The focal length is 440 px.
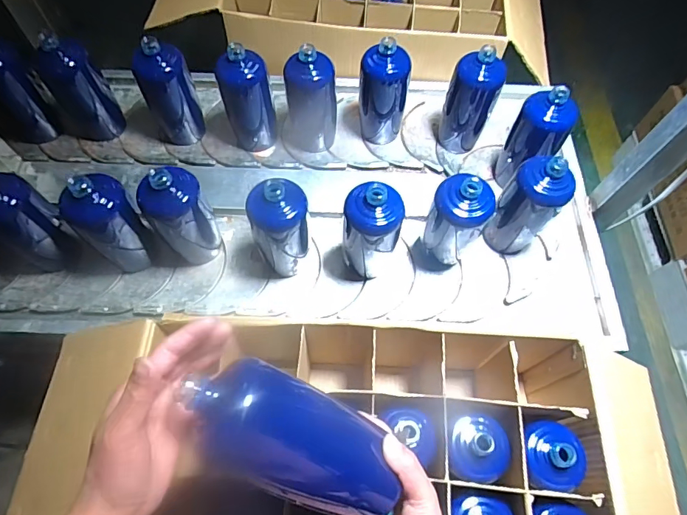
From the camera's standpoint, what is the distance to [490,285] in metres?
0.697

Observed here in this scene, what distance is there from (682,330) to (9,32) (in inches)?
71.62

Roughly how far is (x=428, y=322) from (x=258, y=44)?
2.028 ft

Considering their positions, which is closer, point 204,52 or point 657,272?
point 204,52

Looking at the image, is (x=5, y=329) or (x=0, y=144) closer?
(x=5, y=329)

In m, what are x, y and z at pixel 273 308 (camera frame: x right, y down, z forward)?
(-0.107, 0.078, 0.676)

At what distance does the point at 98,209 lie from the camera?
1.894ft

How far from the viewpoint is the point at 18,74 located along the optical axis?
71.7 centimetres

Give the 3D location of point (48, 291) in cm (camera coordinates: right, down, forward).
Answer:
(-45.3, 5.2, 68.2)

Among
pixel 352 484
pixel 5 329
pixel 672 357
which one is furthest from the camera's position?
pixel 672 357

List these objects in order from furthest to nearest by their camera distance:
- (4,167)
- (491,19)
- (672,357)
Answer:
(672,357) > (491,19) > (4,167)

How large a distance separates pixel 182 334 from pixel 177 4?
781mm

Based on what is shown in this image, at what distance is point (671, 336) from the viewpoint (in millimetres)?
1390

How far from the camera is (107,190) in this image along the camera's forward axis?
22.61 inches

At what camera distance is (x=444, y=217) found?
23.39 inches

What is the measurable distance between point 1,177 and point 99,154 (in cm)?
23.3

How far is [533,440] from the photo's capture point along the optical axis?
0.558 m

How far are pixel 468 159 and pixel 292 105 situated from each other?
0.330 meters

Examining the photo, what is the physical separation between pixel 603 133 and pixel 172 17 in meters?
1.582

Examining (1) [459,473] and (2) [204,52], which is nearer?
(1) [459,473]

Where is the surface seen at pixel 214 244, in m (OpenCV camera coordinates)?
(-0.201, -0.020, 0.687)

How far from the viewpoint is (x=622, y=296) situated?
1.444 metres

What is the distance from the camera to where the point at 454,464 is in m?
0.515
